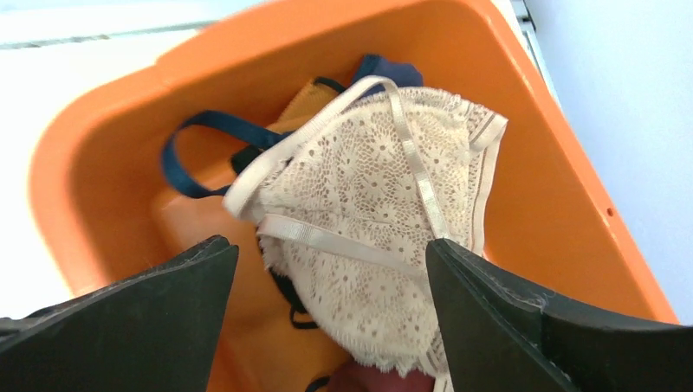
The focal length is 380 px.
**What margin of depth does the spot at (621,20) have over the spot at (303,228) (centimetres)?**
About 18.8 cm

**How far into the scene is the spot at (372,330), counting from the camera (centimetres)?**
About 19.3 cm

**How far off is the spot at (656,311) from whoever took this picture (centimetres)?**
About 24.6 cm

